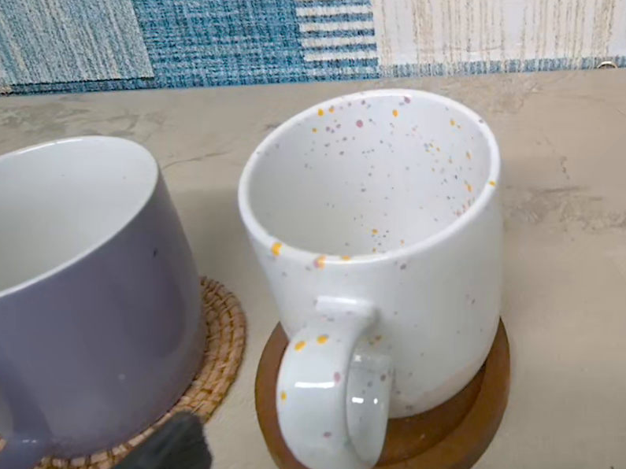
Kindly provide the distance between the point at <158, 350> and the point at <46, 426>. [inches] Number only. 1.5
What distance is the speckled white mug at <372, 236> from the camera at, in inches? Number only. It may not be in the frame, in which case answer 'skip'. 10.3
